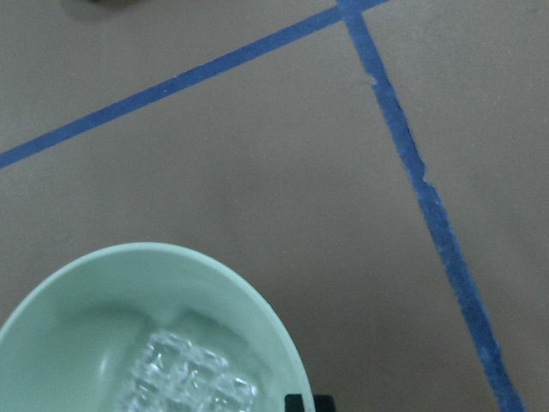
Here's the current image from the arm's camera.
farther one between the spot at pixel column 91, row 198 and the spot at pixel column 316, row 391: the spot at pixel column 91, row 198
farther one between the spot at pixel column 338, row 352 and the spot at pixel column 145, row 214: the spot at pixel column 145, row 214
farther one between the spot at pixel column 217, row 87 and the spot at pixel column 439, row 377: the spot at pixel column 217, row 87
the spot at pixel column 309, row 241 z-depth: 0.200 meters
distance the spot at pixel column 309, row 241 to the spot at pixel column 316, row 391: 0.071 meters
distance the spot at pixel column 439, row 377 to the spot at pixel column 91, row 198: 0.207 meters
